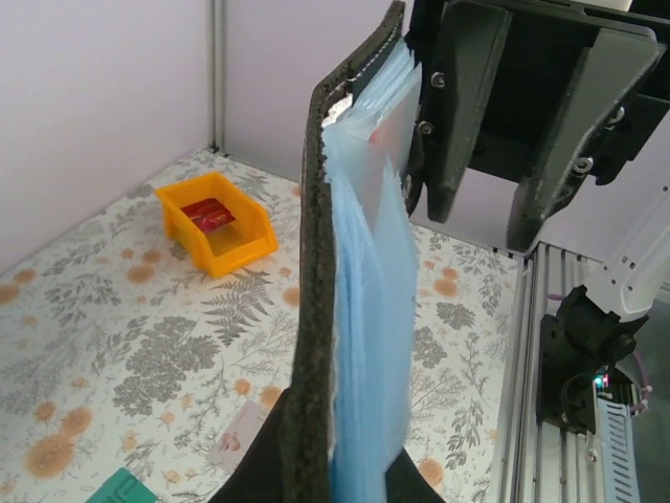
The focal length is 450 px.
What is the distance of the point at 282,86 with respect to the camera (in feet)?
2.999

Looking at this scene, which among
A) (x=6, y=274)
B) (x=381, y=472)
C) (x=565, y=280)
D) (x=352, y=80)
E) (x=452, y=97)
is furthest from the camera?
(x=565, y=280)

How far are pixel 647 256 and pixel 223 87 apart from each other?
0.820m

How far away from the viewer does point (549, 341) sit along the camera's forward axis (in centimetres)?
68.7

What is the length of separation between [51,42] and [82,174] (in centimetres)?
20.3

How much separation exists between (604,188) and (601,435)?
42.9cm

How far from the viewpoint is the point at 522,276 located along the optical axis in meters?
0.819

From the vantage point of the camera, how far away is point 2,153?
57.0cm

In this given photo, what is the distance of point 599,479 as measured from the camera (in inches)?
21.20

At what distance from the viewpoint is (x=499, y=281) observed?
797mm

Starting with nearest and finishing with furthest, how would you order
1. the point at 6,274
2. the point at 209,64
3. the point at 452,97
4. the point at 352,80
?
the point at 352,80 < the point at 452,97 < the point at 6,274 < the point at 209,64

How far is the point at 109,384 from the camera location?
0.533 metres

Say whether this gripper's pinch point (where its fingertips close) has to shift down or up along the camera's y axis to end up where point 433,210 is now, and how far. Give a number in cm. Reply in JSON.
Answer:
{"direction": "up", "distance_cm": 4.7}

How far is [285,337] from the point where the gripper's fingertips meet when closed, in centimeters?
54.4

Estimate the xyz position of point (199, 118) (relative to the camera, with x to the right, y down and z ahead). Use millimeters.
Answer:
(-291, -283, 957)

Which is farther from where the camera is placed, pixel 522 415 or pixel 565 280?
pixel 565 280

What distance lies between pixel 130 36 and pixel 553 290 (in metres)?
0.817

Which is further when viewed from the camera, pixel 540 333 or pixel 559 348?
pixel 540 333

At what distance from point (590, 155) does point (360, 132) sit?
128 mm

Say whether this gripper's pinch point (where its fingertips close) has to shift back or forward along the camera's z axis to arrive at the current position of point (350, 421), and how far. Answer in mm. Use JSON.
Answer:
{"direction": "back", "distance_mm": 32}

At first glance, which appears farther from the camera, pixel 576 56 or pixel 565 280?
pixel 565 280

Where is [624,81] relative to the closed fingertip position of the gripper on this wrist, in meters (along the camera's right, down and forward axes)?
(0.093, -0.088, 0.049)

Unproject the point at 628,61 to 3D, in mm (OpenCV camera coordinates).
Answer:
(94, -61, 147)

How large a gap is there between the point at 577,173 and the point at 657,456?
58.2 centimetres

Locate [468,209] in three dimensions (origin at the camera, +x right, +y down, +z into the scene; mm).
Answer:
(265, -84, 912)

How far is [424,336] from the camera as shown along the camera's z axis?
672 millimetres

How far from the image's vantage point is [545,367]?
0.649m
